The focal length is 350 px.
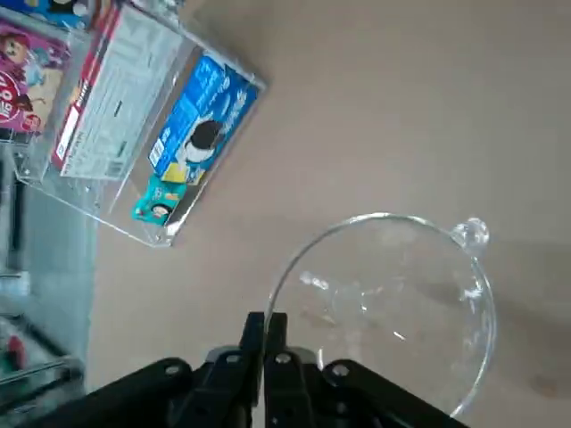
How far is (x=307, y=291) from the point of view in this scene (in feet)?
0.800

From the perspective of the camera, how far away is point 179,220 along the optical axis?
56.9 cm

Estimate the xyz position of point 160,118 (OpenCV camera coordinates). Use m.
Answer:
(-0.180, -0.143, 0.489)

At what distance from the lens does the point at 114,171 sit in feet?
1.703

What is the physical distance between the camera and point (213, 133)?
484 millimetres

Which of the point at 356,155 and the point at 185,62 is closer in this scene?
the point at 356,155

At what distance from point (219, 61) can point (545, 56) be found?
0.344m

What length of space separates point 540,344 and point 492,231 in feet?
0.334

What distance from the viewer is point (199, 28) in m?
0.552

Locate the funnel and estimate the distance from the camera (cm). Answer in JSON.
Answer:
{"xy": [392, 308], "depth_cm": 18.2}

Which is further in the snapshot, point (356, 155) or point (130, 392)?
point (356, 155)

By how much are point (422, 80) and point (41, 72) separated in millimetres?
480

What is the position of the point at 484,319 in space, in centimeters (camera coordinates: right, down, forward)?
(9.8, 5.0, 17.1)

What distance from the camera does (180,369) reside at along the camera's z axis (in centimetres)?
10.4

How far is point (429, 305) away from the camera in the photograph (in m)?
0.178

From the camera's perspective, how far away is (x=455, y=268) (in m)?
0.175

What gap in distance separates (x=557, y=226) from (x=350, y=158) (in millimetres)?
204

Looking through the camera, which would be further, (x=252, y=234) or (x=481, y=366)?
(x=252, y=234)
